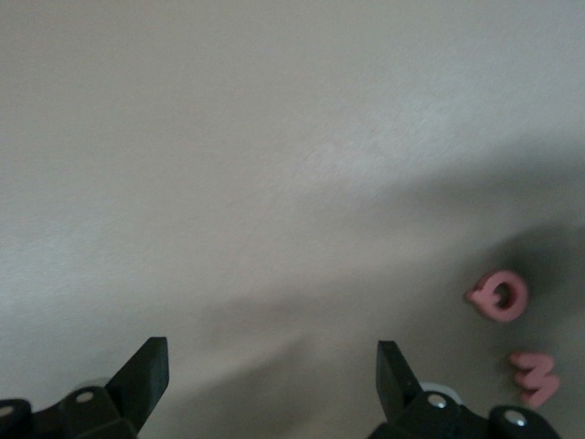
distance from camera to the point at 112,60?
Approximately 0.21 m

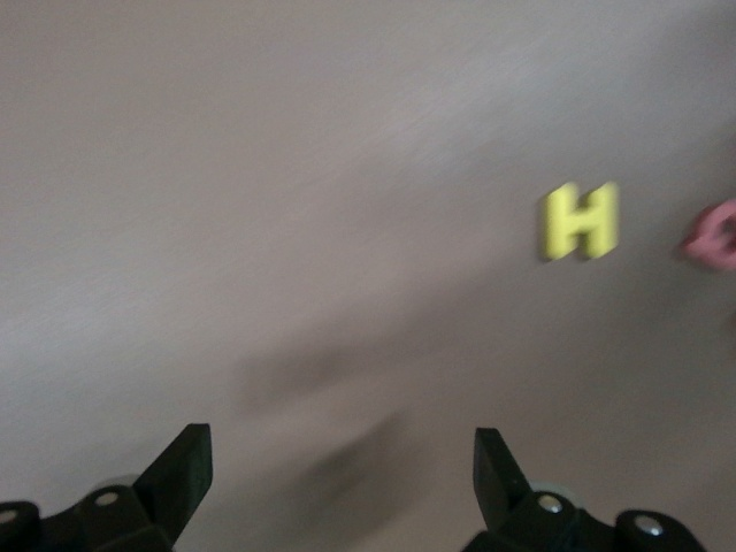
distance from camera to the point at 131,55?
Approximately 0.18 m

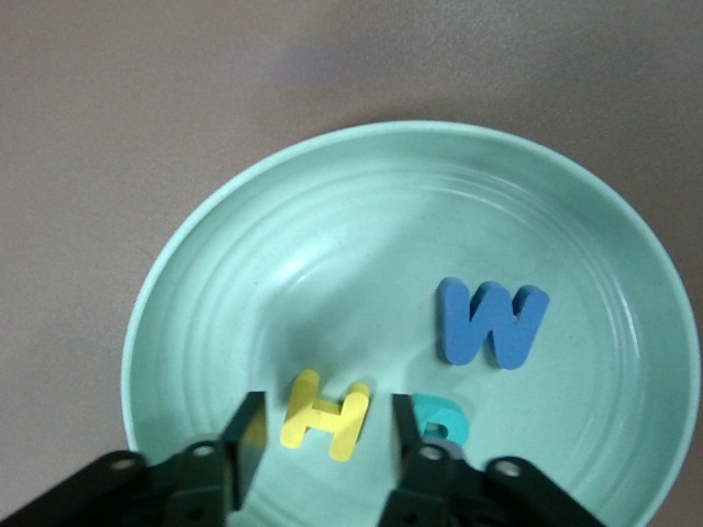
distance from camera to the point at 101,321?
Approximately 0.17 m

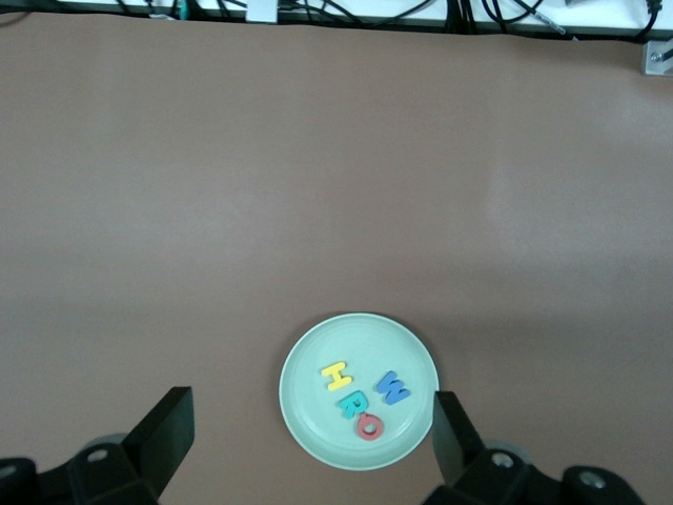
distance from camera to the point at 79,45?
Approximately 0.52 m

